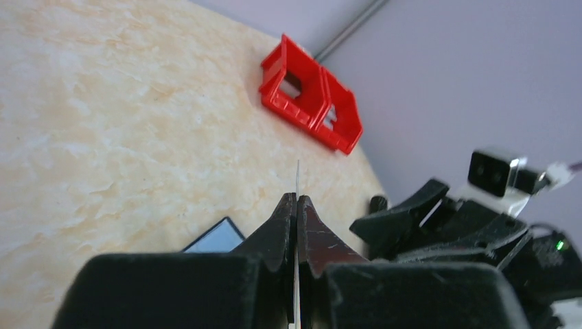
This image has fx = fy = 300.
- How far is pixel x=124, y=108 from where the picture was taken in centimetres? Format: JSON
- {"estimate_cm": 37.1}
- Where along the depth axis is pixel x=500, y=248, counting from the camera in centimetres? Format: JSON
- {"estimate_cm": 24.0}
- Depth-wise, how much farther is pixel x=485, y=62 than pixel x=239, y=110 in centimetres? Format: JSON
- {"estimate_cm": 14.4}
